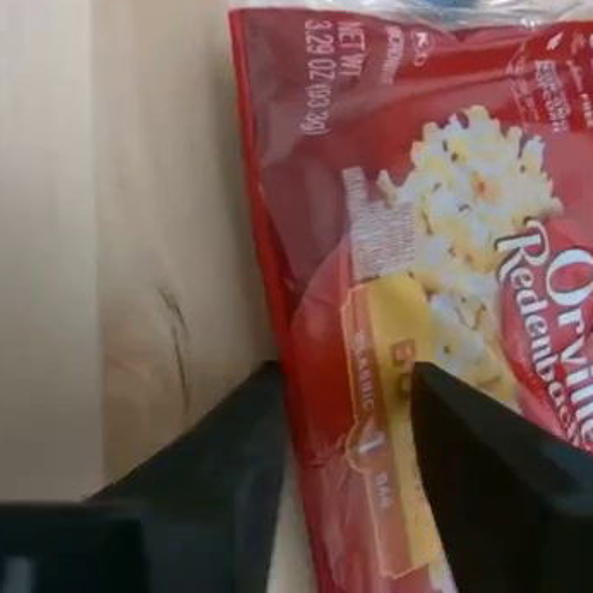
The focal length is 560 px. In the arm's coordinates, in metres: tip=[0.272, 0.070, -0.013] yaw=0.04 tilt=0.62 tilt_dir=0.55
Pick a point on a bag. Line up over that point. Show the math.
Bag: at (477, 249)
Going straight down, the gripper lands at: (356, 381)
Gap right in the image ≈ 0.021 m
Gap up in the image ≈ 0.026 m
Image right, in the arm's axes = (cos(yaw), sin(yaw)) = (cos(0.04), sin(0.04)) = (0.999, 0.040)
Image up, in the arm's axes = (-sin(yaw), cos(yaw)) = (-0.040, 0.999)
Move = gap right × image right + gap up × image up = 0.021 × (0.999, 0.040) + 0.026 × (-0.040, 0.999) = (0.020, 0.027) m
Goal = tip + move = (0.272, 0.070) + (0.020, 0.027) = (0.292, 0.097) m
Length of the move = √(0.020² + 0.027²) = 0.034 m
Lined up before moving (within 0.02 m)? 0.034 ≥ 0.02, so no
